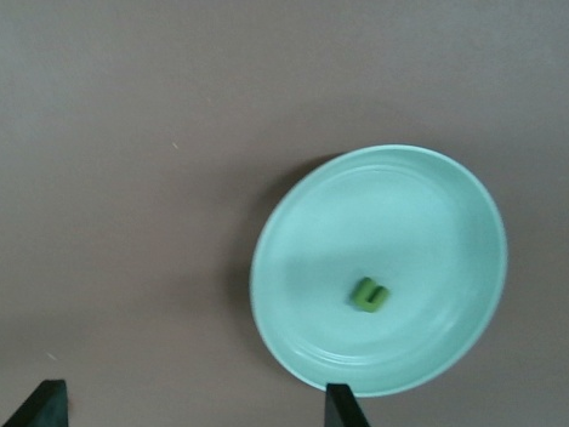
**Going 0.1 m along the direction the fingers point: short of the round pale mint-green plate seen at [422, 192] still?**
yes

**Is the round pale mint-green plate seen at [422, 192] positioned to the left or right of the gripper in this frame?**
right

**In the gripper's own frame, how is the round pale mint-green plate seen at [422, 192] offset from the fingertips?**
right by 0.158 m / up by 0.062 m / forward by 0.198 m

